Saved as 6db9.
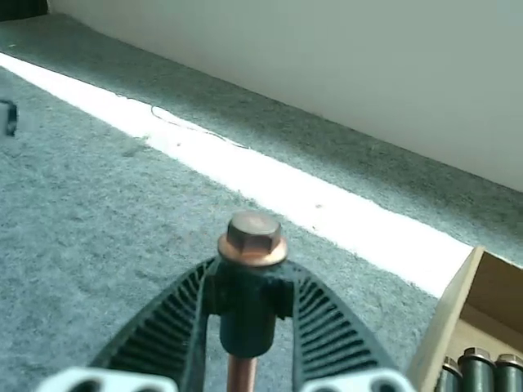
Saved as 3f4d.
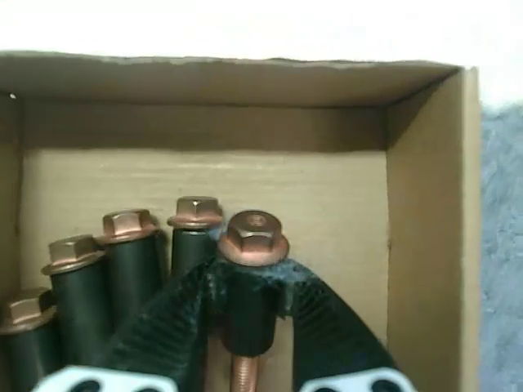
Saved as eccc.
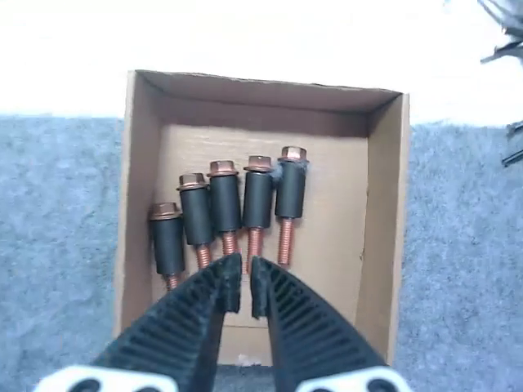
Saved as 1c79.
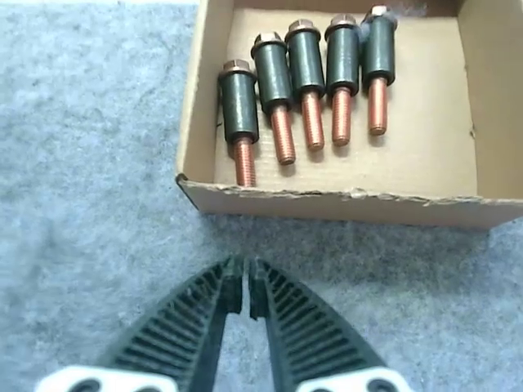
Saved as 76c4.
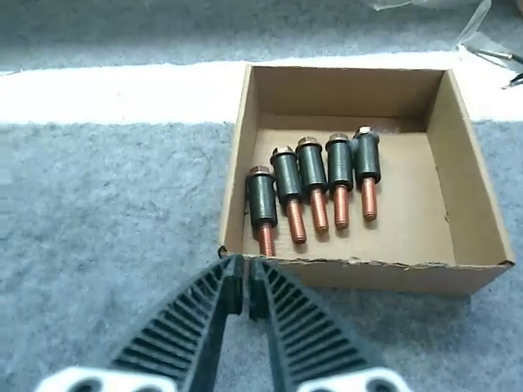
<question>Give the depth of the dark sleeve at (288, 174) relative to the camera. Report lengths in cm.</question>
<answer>Approximately 25.7 centimetres.</answer>
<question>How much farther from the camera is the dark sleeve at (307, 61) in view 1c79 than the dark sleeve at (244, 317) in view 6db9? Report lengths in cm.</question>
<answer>8.3 centimetres.</answer>
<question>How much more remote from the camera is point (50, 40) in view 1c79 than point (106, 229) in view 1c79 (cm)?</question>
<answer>Approximately 3.4 centimetres.</answer>
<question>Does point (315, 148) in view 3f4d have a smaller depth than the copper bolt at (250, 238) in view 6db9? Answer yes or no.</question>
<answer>No.</answer>
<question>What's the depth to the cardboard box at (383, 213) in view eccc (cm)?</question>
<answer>Approximately 21.8 centimetres.</answer>
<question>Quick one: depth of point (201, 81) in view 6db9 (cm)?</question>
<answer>Approximately 51.7 centimetres.</answer>
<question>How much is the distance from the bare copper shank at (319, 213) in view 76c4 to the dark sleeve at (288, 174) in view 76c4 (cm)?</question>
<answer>Approximately 3.4 centimetres.</answer>
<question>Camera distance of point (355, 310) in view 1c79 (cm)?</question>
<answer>Approximately 17.5 centimetres.</answer>
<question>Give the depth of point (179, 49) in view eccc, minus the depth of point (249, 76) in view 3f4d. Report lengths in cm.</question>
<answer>12.9 centimetres.</answer>
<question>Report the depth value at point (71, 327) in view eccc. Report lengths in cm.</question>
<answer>Approximately 23.8 centimetres.</answer>
